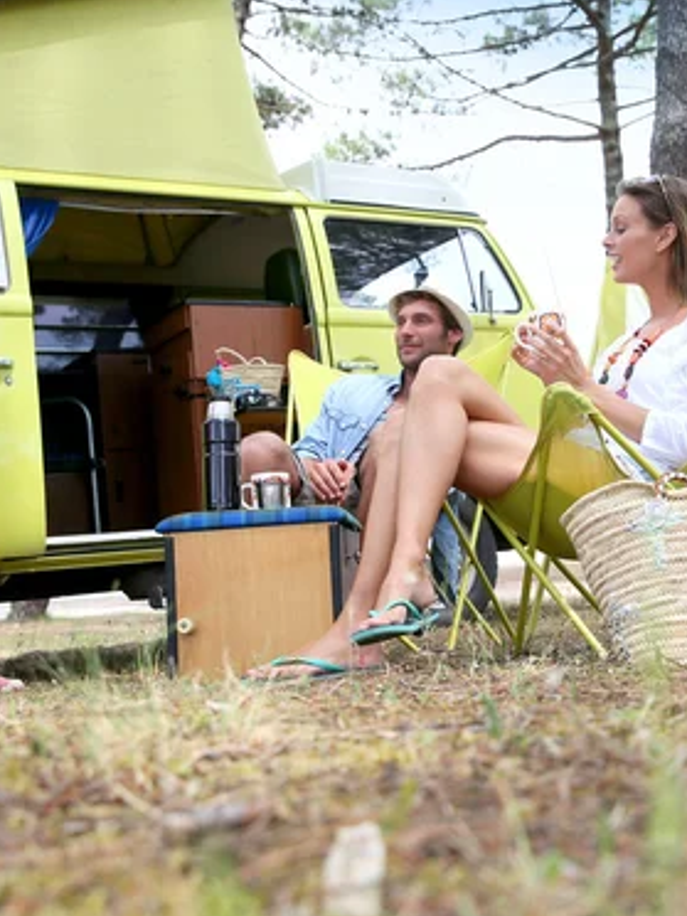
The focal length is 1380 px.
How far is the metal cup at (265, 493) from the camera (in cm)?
324.6
